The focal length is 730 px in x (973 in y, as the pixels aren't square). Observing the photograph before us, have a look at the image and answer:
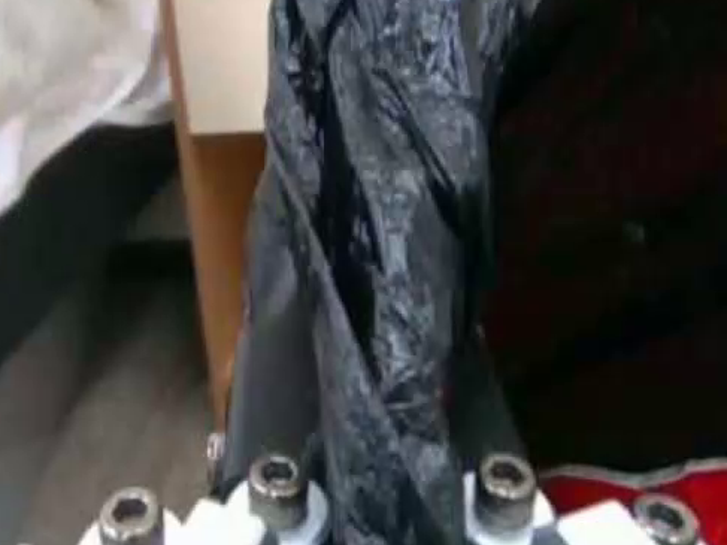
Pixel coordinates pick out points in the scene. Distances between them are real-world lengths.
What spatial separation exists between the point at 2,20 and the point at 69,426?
481 millimetres

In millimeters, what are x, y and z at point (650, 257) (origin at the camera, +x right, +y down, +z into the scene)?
(77, -3, 205)

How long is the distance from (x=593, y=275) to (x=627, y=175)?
0.081 ft

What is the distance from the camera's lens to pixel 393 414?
9.7 centimetres

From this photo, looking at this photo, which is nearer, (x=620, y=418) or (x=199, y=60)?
(x=620, y=418)

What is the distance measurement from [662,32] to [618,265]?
0.055 metres

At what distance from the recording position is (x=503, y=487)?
0.096m

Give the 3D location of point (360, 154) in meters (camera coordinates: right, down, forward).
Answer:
(-0.001, -0.013, 0.109)

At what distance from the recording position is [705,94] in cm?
18.0

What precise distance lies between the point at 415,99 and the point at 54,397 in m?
0.770

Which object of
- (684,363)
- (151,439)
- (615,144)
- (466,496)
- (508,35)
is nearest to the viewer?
(466,496)

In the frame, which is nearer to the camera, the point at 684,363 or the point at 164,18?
the point at 684,363

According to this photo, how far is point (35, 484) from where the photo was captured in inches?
28.46

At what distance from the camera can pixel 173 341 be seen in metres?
0.965

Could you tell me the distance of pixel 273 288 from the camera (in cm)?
11.7

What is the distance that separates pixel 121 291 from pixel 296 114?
1.030 meters

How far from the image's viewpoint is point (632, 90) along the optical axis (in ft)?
0.566

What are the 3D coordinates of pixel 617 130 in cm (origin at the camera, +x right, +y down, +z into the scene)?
(5.9, -2.5, 17.9)

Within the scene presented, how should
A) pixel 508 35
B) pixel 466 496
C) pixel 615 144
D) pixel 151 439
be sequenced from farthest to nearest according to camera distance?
pixel 151 439, pixel 615 144, pixel 508 35, pixel 466 496

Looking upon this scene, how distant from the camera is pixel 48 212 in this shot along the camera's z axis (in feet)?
1.946

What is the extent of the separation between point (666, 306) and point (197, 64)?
20.42 inches

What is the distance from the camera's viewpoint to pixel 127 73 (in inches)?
22.13

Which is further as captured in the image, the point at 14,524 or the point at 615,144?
the point at 14,524
